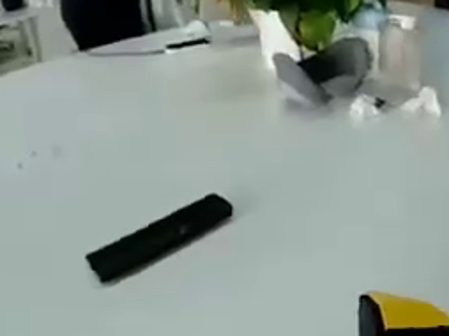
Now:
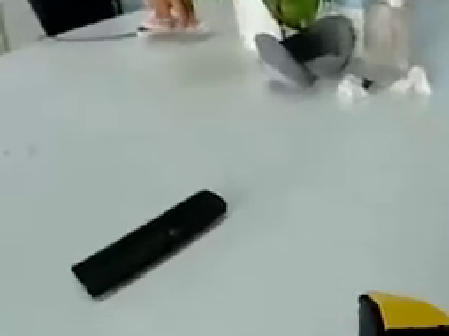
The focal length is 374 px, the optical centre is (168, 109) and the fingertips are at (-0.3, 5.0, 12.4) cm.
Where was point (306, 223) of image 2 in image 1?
[307, 228]
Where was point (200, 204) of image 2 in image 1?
[208, 206]
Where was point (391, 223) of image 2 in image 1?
[389, 232]
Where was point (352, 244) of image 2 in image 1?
[349, 250]
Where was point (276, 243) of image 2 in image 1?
[277, 244]
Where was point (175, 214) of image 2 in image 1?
[185, 213]
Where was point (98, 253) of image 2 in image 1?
[111, 244]
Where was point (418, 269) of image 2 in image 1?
[419, 275]
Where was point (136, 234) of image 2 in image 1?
[148, 229]
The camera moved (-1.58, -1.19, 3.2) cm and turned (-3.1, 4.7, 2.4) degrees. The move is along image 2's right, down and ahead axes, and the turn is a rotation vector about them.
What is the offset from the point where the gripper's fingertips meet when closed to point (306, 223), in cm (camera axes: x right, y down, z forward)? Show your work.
In image 1: (307, 228)
Lens distortion: significant, but it mostly cancels in the depth
Without the rotation = (307, 228) rotated by (3.1, -4.7, -2.4) degrees = (275, 198)
Disparity in x = 275 - 306 = -31 px
Pixels from centre = 275 - 168 = 107 px
Depth = (focal length * move right - pixels from centre * move ahead) / disparity = (374 * (-1.58) - 107 * 3.2) / (-31) = (-590.92 - 342.4) / (-31) = -933.32 / (-31) = 30.1 cm
Right of the camera ~ 12.1 cm
Down from the camera ~ 10.0 cm
Offset = (right, down, depth) - fingertips = (12.1, 10.0, 30.1) - (-0.3, 5.0, 12.4) = (12.4, 5.0, 17.7) cm
Between the fingers? no
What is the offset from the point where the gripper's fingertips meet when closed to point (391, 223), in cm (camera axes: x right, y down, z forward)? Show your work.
In image 1: (389, 232)
Lens distortion: significant, but it mostly cancels in the depth
Without the rotation = (389, 232) rotated by (3.1, -4.7, -2.4) degrees = (351, 197)
Disparity in x = 351 - 391 = -40 px
Pixels from centre = 351 - 168 = 183 px
Depth = (focal length * move right - pixels from centre * move ahead) / disparity = (374 * (-1.58) - 183 * 3.2) / (-40) = (-590.92 - 585.6) / (-40) = -1176.52 / (-40) = 29.4 cm
Right of the camera ~ 20.9 cm
Down from the camera ~ 10.8 cm
Offset = (right, down, depth) - fingertips = (20.9, 10.8, 29.4) - (-0.3, 5.0, 12.4) = (21.2, 5.8, 17.0) cm
Between the fingers? no
